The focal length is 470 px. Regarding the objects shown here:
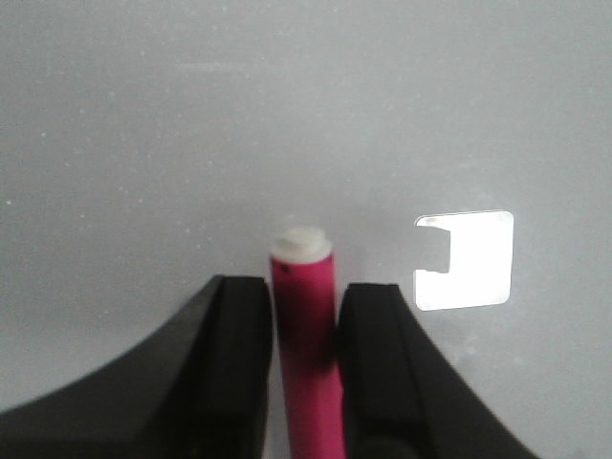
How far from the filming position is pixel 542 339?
0.136 meters

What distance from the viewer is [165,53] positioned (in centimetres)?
10.9

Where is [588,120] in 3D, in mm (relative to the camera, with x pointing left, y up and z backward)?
(-73, 23, -122)

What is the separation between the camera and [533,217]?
127 millimetres

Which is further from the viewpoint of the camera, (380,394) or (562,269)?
(562,269)

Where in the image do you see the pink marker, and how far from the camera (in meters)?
[306,353], 0.110 meters

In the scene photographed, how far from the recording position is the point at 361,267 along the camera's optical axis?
4.96 inches

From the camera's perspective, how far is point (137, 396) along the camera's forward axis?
6.9 centimetres

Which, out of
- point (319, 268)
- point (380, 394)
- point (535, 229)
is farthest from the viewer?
point (535, 229)

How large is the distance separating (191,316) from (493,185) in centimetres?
8.3

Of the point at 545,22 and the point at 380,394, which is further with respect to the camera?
the point at 545,22

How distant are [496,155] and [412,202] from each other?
25 mm

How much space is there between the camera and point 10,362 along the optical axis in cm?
12.3

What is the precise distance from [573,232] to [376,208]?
5.5 cm

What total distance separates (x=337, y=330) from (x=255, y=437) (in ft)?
0.125

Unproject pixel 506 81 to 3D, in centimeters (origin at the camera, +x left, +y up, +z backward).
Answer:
(-5.0, 3.2, -11.8)

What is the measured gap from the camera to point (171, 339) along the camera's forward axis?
3.34 inches

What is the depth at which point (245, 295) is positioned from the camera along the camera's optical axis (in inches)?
4.07
